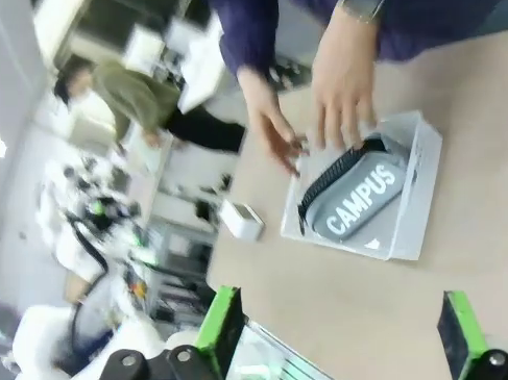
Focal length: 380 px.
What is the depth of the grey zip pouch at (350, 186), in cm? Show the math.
Physical size: about 9.7 cm
Edge pixels: (330, 164), (375, 214)
Size in pixels = sqrt((375 - 330)^2 + (214 - 164)^2) = 67 px
Distance from the camera = focal length * physical size / size in pixels = 380 * 9.7 / 67 = 55.0 cm
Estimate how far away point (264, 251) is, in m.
0.816
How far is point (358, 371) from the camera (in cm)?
51.3
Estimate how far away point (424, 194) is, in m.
0.490
